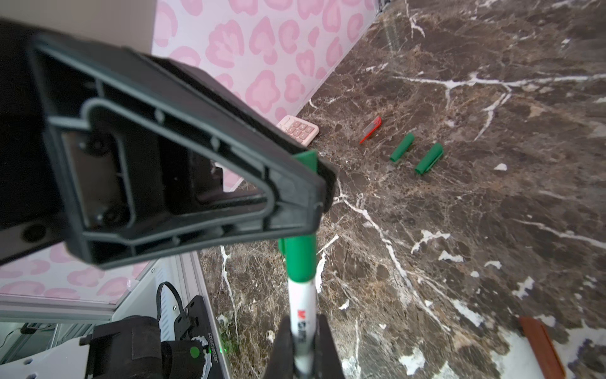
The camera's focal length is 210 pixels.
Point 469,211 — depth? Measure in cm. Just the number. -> 23.3
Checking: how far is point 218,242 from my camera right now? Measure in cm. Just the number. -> 6.6
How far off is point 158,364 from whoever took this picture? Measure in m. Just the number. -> 0.250
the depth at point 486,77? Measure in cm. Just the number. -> 28.9
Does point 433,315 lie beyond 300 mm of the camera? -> No.
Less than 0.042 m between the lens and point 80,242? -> No.
